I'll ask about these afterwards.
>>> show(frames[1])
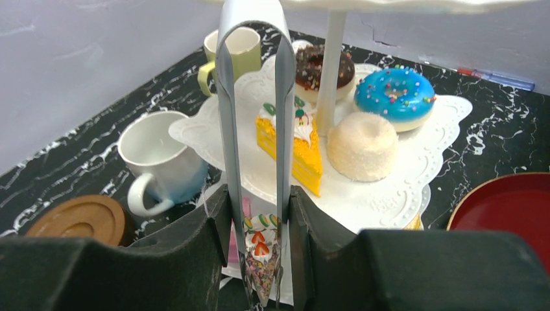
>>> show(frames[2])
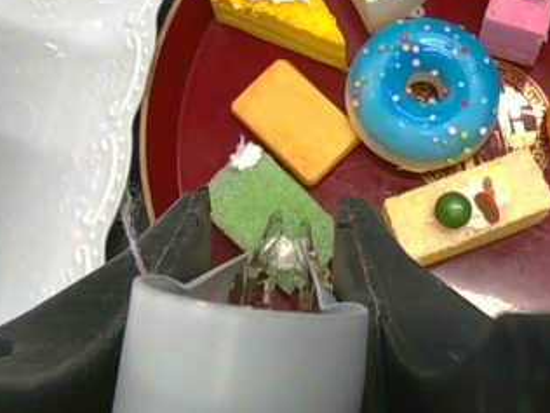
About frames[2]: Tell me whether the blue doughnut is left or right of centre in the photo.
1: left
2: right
2
